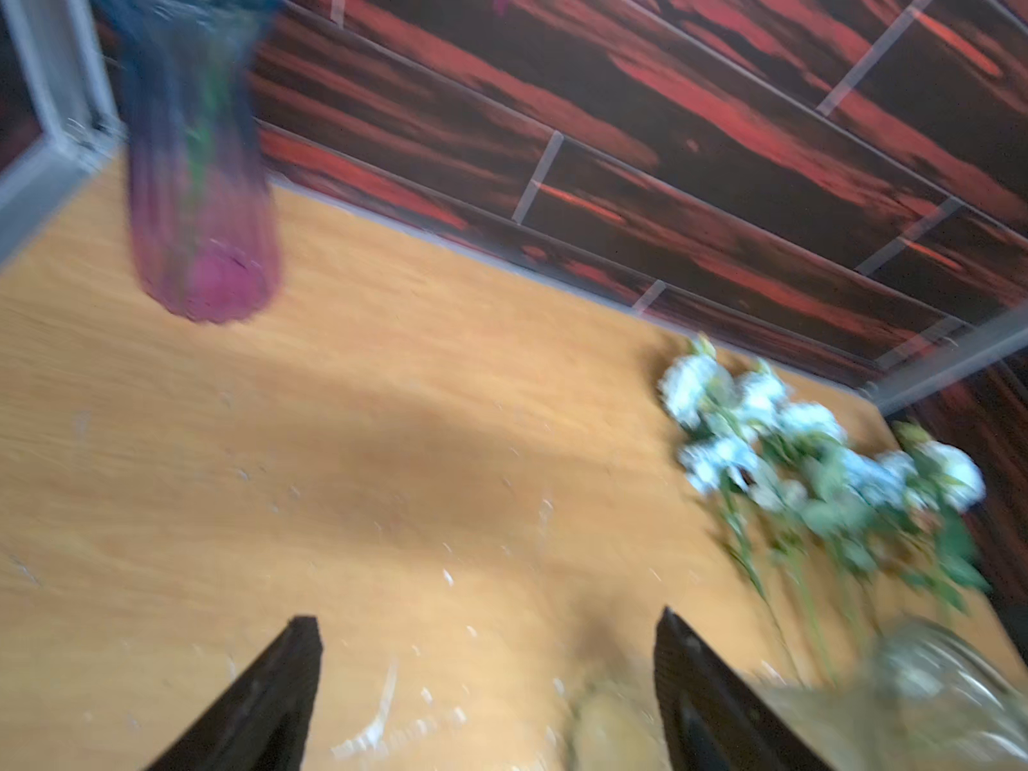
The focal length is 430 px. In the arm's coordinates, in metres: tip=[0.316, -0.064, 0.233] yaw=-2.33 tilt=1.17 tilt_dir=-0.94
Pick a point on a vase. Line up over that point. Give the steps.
Vase: at (206, 257)
Spot straight below the gripper: (333, 707)
Gap right in the picture ≈ -0.152 m
Gap up in the picture ≈ 0.252 m
Picture right, in the arm's axes = (cos(yaw), sin(yaw)) = (cos(-2.33), sin(-2.33)) = (-0.688, -0.725)
Picture up, in the arm's axes = (-sin(yaw), cos(yaw)) = (0.725, -0.688)
Move = gap right × picture right + gap up × picture up = -0.152 × (-0.688, -0.725) + 0.252 × (0.725, -0.688) = (0.287, -0.063) m
Target = tip + move = (0.316, -0.064) + (0.287, -0.063) = (0.603, -0.127) m
Length of the move = √(0.287² + (-0.063)²) = 0.294 m
Lined up to begin with (within 0.02 m)? 0.294 ≥ 0.02, so no
